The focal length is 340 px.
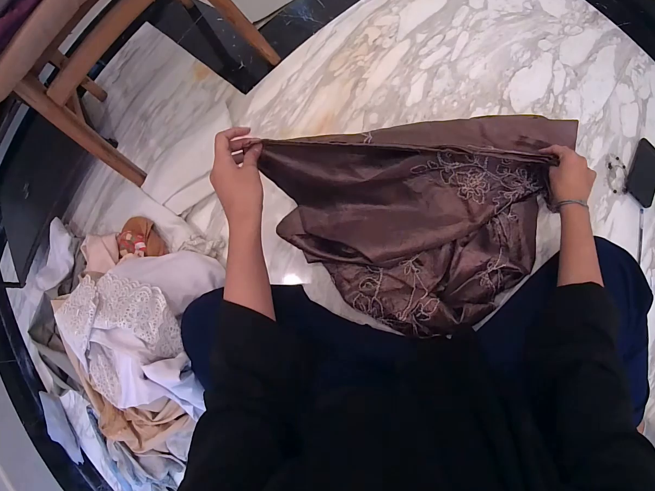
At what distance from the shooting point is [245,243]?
403 mm

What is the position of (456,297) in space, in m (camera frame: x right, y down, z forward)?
(0.214, 0.089, 0.529)

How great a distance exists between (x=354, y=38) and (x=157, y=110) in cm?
51.3

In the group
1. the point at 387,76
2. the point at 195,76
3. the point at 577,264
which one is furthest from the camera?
the point at 195,76

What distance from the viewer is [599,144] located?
513 mm

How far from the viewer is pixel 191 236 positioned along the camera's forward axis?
0.630 metres

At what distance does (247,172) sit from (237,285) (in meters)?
0.140

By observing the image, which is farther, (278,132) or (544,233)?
(278,132)

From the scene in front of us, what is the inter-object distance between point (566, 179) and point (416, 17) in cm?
50.6

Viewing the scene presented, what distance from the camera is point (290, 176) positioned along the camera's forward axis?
1.701 ft

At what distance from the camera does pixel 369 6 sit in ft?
2.102

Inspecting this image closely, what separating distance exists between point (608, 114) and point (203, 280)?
918 millimetres

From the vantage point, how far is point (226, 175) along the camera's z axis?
1.326 feet

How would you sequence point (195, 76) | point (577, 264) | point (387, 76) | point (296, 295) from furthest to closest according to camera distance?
point (195, 76) > point (387, 76) > point (296, 295) > point (577, 264)

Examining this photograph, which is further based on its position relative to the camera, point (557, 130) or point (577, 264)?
point (557, 130)

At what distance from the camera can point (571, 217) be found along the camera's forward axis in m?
0.374

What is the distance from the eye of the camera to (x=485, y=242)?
0.514 m

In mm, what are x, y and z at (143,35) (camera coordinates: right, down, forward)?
(-607, -649, 784)

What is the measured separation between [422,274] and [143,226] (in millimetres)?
551

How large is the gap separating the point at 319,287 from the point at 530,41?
0.726m

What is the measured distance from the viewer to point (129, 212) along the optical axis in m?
0.652

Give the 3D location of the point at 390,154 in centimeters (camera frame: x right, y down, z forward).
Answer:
(9.6, -14.2, 50.2)

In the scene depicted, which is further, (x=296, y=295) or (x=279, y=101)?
(x=279, y=101)
